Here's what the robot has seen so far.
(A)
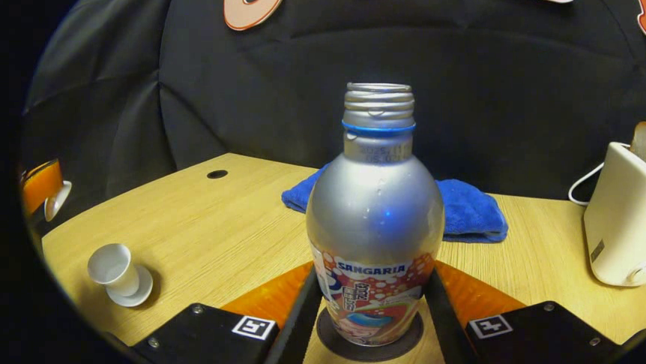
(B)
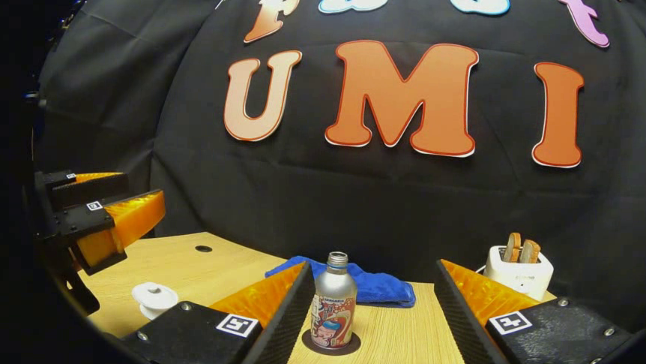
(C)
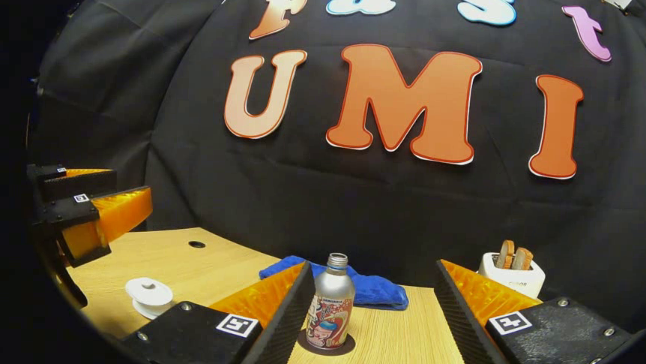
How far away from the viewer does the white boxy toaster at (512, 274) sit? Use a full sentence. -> The white boxy toaster at (512, 274) sits 0.286 metres from the camera.
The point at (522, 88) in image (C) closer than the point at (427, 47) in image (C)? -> Yes.
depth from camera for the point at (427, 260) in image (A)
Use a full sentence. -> From the lens, the point at (427, 260) in image (A) is about 0.091 metres away.
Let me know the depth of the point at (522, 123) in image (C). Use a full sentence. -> Seen from the camera, the point at (522, 123) in image (C) lies at a depth of 0.377 metres.
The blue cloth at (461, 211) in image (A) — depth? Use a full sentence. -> From where the picture was taken, the blue cloth at (461, 211) in image (A) is about 0.249 metres away.
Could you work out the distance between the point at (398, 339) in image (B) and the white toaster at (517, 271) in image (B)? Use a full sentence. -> From the point at (398, 339) in image (B) to the white toaster at (517, 271) in image (B) it is 0.238 metres.
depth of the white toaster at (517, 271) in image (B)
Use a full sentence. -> The white toaster at (517, 271) in image (B) sits 0.273 metres from the camera.
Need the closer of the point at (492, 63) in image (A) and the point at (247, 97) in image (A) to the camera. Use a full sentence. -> In the comparison between the point at (492, 63) in image (A) and the point at (247, 97) in image (A), the closer to the camera is the point at (492, 63) in image (A).
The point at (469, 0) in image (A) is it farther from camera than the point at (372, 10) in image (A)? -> No.
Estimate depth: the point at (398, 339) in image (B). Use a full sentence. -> The camera sees the point at (398, 339) in image (B) at a depth of 0.312 metres.
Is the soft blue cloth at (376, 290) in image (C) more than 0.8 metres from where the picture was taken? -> No.
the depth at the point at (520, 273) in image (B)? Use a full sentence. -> The depth of the point at (520, 273) in image (B) is 0.267 metres.
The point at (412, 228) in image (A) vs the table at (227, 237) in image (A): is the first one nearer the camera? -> Yes.
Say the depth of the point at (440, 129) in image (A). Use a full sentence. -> The point at (440, 129) in image (A) appears at a camera distance of 0.331 metres.
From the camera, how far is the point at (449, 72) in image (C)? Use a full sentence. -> Seen from the camera, the point at (449, 72) in image (C) lies at a depth of 0.437 metres.
